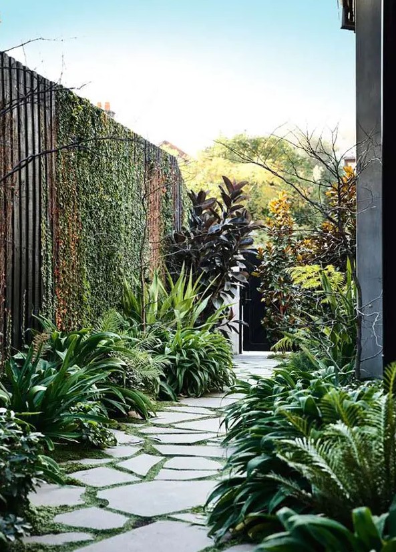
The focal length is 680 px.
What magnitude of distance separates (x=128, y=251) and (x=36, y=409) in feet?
12.9

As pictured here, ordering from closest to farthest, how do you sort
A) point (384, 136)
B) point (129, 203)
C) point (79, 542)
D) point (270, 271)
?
1. point (79, 542)
2. point (384, 136)
3. point (129, 203)
4. point (270, 271)

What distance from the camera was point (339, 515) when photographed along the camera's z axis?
2.10m

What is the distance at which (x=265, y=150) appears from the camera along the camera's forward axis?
28.2 m

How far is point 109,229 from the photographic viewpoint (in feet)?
22.6

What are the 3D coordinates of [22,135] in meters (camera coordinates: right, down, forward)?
(-1.32, -1.06, 5.12)

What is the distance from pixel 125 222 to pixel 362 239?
337 cm

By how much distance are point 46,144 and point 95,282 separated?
1.50m

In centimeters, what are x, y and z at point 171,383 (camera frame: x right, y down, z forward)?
(-24, 98, 624)

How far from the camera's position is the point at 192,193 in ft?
32.7

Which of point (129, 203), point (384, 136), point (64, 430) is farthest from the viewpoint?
point (129, 203)

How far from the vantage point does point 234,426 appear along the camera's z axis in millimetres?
3812

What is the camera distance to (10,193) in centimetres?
493

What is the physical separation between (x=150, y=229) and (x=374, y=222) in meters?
4.45

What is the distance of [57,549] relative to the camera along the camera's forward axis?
7.89 feet

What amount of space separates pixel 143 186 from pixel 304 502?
6.40 meters

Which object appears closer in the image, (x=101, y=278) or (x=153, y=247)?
(x=101, y=278)

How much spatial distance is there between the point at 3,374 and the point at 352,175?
4.35 metres

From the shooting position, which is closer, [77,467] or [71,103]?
[77,467]

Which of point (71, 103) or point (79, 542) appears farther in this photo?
point (71, 103)

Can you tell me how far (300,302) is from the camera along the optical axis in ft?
26.0

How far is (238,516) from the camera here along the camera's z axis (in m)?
2.56

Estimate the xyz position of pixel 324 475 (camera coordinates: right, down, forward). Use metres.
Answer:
(0.38, 0.61, 2.08)
